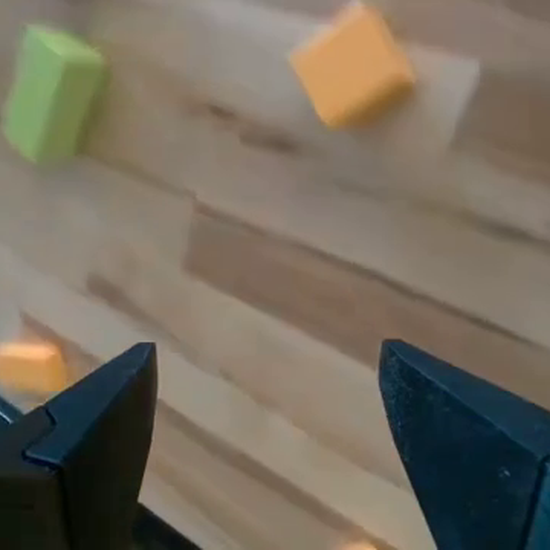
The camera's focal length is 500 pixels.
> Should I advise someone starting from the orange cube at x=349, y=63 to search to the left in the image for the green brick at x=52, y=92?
yes
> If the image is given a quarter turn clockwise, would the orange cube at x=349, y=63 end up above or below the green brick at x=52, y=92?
below
